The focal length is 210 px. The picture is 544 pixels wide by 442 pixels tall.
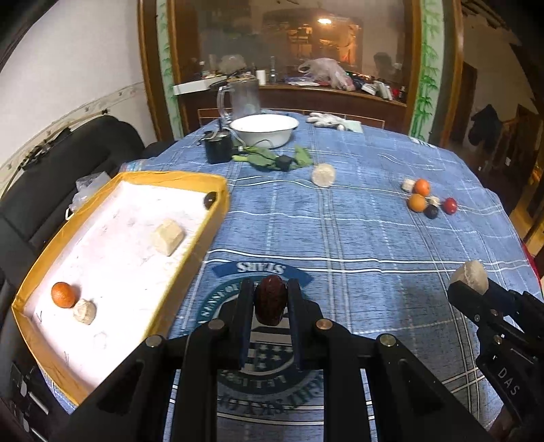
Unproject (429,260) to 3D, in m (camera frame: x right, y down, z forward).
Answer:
(0.212, 0.040, 0.218)

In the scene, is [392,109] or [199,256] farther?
[392,109]

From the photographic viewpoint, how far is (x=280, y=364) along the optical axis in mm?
150

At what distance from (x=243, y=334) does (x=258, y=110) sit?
555 mm

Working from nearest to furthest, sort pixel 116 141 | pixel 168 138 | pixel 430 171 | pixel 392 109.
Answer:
pixel 430 171
pixel 392 109
pixel 116 141
pixel 168 138

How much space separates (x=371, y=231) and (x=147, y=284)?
0.283 meters

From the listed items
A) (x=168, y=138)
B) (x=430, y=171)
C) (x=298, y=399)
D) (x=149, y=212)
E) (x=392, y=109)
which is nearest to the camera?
(x=298, y=399)

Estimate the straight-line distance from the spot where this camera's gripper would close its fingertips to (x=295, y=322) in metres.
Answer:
0.049

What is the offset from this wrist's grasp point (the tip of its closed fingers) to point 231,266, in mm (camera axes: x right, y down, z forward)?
(-42, 4, 94)

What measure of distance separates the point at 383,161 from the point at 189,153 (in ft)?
1.440

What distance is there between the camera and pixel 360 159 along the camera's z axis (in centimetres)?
40.3

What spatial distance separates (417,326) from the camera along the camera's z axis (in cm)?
16.0

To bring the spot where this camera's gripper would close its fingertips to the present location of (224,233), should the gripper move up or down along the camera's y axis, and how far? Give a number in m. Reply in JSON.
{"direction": "up", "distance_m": 0.031}

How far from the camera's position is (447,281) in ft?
0.630

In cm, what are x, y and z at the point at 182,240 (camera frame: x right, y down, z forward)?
(-10.9, 1.3, 24.5)

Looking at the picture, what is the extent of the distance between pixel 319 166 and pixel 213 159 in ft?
0.676

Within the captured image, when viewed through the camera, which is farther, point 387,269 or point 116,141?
point 116,141

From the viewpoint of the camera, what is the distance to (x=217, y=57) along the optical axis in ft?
2.981

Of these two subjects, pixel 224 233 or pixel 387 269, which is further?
pixel 224 233

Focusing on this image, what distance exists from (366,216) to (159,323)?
0.283 metres

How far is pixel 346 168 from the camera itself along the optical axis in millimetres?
376

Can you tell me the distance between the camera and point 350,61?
2.431 ft

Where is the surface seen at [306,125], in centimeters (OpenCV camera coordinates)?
(10.8, -30.7, 55.6)

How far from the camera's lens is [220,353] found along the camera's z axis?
0.067m

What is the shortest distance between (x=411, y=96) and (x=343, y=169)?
79.3cm

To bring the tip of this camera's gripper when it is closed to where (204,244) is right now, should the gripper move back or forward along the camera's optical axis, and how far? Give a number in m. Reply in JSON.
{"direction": "forward", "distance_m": 0.090}

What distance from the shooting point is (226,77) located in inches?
36.76
